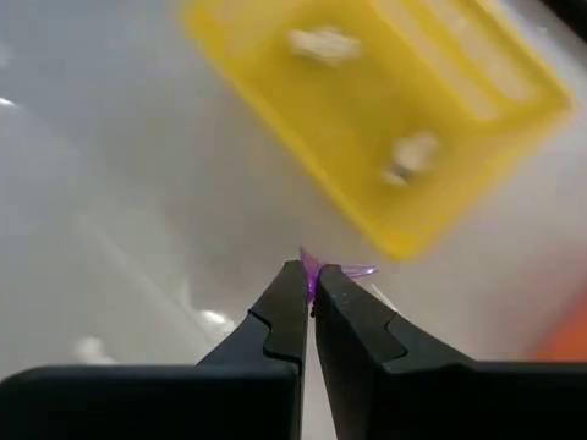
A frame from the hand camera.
What's the camera depth reading for the spot at pixel <239, 197>?
(A) 9.0 in
(B) 3.2 in
(C) 4.5 in
(D) 6.4 in
A

How far off is the spot at pixel <483, 99> from whoever took this picture?
(A) 8.6 in
(B) 4.0 in
A

Distance of the spot at pixel <56, 54> from the lens?
(A) 9.0 in
(B) 4.2 in
A

